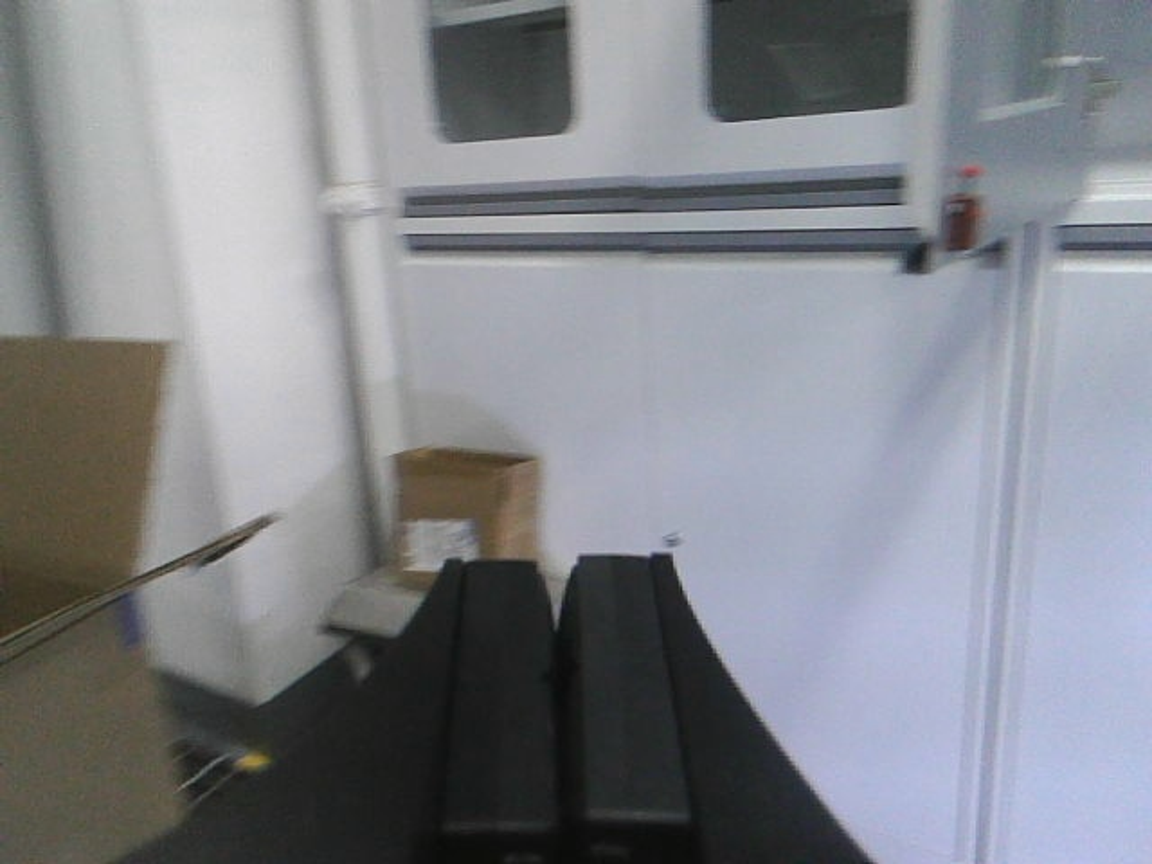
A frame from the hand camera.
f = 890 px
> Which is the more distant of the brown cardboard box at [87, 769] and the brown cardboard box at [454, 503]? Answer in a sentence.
I'd go with the brown cardboard box at [454, 503].
